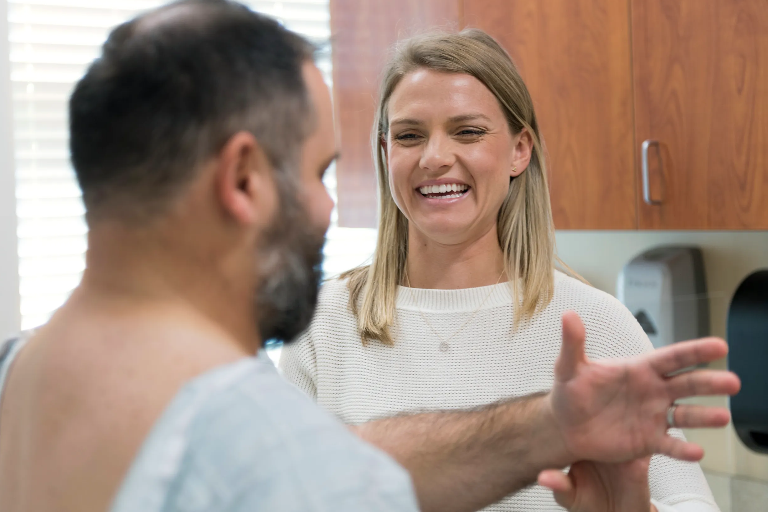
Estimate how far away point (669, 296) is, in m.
2.211
